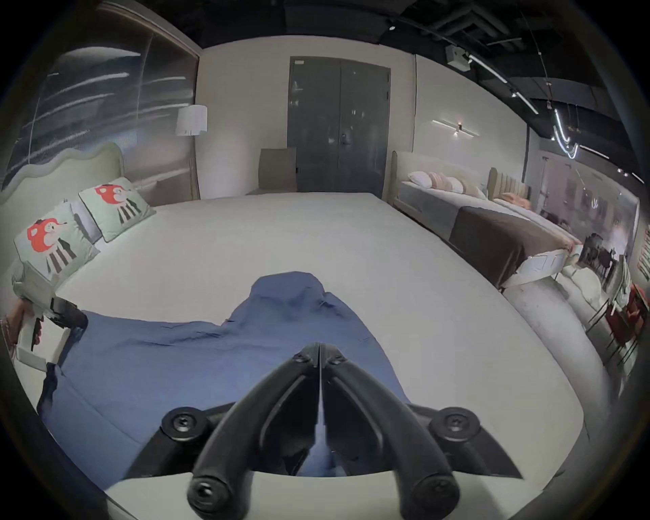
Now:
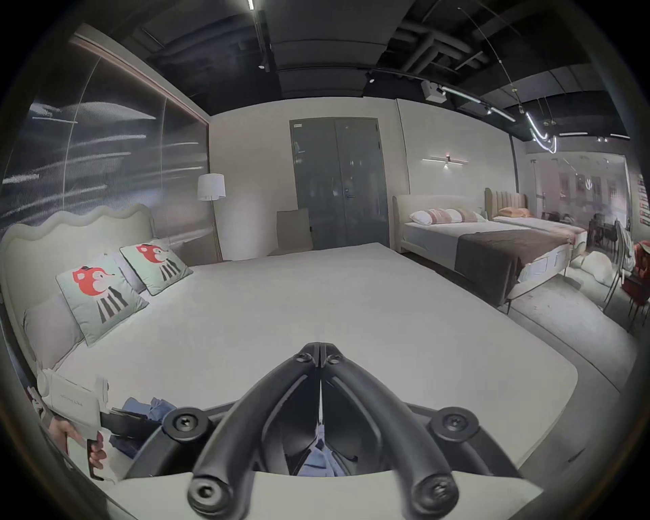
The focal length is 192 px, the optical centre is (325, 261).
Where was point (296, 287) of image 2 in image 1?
[259, 234]
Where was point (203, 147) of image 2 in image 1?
[190, 82]
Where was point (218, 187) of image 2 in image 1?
[200, 120]
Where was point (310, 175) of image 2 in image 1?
[305, 116]
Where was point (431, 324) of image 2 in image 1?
[441, 318]
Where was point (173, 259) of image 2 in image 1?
[134, 199]
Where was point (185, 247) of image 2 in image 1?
[157, 187]
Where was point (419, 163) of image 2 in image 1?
[429, 123]
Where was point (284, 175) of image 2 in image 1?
[276, 112]
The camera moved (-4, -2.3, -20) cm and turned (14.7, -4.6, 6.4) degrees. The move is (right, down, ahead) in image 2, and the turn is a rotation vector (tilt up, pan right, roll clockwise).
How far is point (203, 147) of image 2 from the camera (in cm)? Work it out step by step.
Match in image 1: (190, 82)
Lens distortion: too large to triangulate
Depth by eye ≈ 234.0 cm
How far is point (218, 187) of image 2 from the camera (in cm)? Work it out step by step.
Match in image 1: (200, 120)
Lens distortion: too large to triangulate
Depth by eye ≈ 202.5 cm
